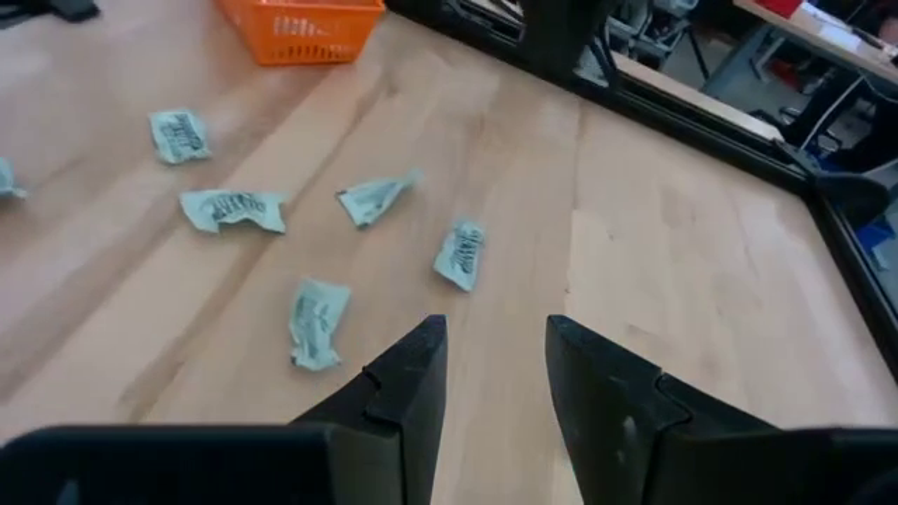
the basket seen at (295, 30) left or right of hand - left
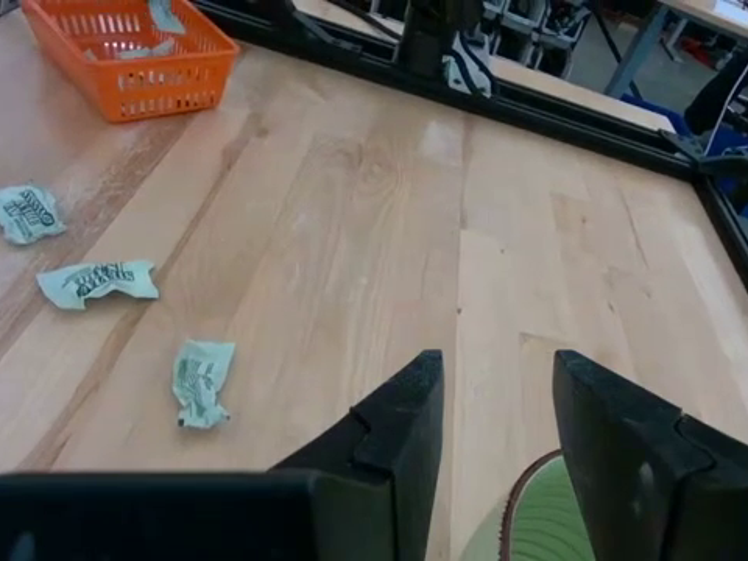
the basket seen at (139, 88) left or right of hand - left
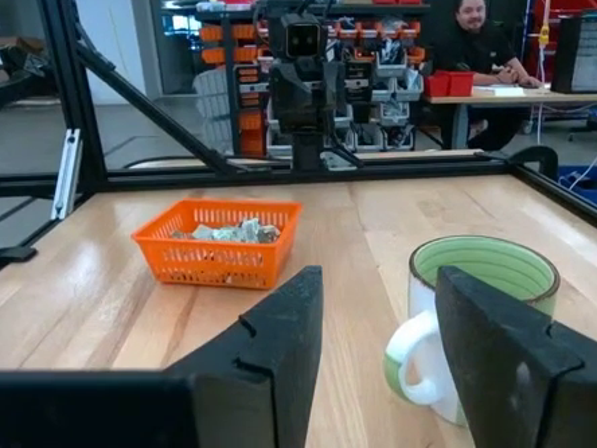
the orange basket seen at (218, 264) left or right of hand - left
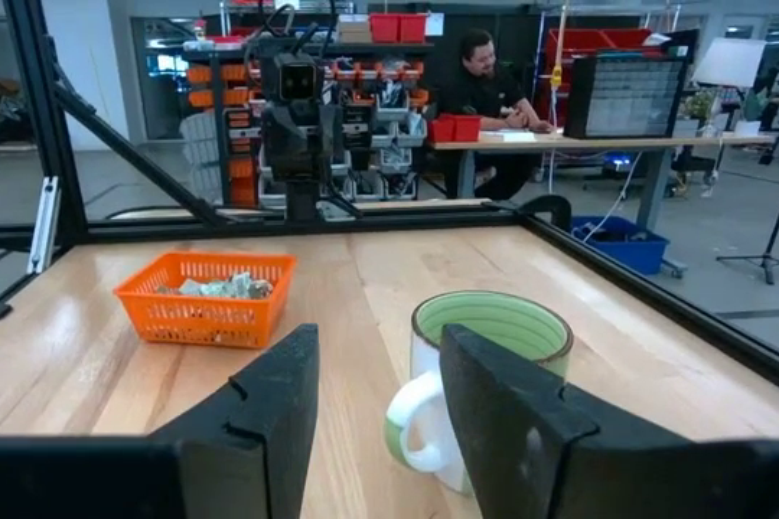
the orange basket seen at (188, 319) left or right of hand - left
